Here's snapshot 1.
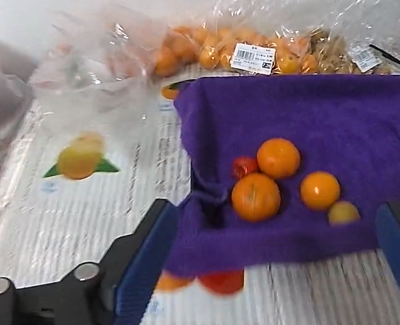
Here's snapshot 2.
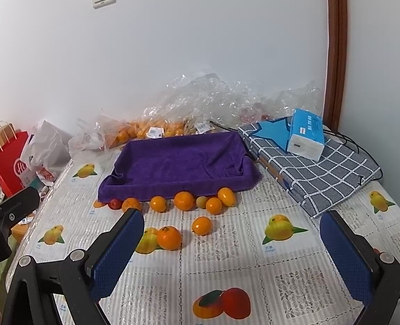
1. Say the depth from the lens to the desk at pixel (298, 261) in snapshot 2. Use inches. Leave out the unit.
11.5
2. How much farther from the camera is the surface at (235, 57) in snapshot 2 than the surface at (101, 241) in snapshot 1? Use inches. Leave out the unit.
14.0
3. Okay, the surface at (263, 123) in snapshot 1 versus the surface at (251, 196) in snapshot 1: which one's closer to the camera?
surface at (251, 196) in snapshot 1
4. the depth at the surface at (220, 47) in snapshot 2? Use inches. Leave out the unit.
24.7
